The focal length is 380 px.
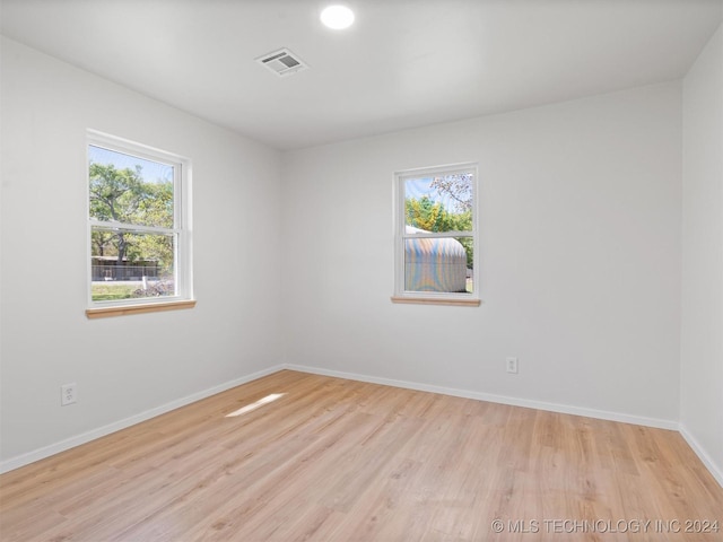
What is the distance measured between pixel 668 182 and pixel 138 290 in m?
4.07

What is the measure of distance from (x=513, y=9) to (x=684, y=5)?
845 mm

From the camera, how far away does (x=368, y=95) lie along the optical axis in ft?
9.67

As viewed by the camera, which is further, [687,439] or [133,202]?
[133,202]

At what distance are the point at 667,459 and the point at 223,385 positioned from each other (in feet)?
11.3

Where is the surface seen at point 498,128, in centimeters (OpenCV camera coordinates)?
(118, -123, 330)

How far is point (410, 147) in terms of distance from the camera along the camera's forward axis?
3.69 metres

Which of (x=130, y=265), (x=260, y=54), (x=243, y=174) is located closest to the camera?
(x=260, y=54)

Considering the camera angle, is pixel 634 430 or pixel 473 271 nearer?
pixel 634 430

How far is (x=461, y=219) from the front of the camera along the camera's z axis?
3562 millimetres

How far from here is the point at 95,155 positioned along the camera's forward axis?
273 cm

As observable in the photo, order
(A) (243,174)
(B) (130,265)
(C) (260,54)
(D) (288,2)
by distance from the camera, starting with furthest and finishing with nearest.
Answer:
(A) (243,174) → (B) (130,265) → (C) (260,54) → (D) (288,2)

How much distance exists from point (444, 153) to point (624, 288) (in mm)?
1834

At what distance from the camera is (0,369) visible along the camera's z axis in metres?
2.17

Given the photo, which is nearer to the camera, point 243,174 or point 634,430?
point 634,430

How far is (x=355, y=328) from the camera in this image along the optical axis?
158 inches

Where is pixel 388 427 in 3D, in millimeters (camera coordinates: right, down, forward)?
(195, 1148, 2814)

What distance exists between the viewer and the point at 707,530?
1.70 m

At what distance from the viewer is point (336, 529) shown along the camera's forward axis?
1.72 metres

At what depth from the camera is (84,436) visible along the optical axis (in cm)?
255

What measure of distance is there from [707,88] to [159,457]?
397 cm

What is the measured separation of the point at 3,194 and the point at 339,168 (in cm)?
270

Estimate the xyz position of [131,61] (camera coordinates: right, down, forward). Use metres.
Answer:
(-1.47, -1.34, 2.46)
